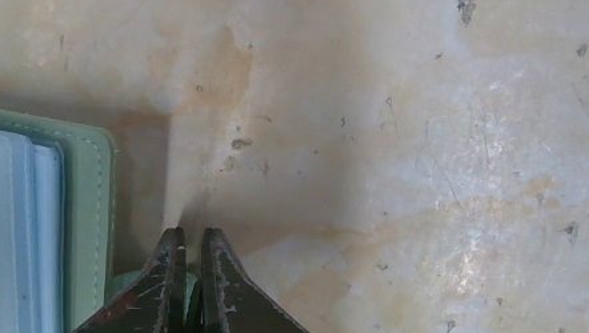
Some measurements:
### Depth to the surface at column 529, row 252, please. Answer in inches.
5.6

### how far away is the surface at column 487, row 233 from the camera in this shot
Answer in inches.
5.6

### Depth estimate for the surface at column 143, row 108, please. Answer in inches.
5.7

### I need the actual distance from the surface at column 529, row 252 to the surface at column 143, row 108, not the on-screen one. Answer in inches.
3.9

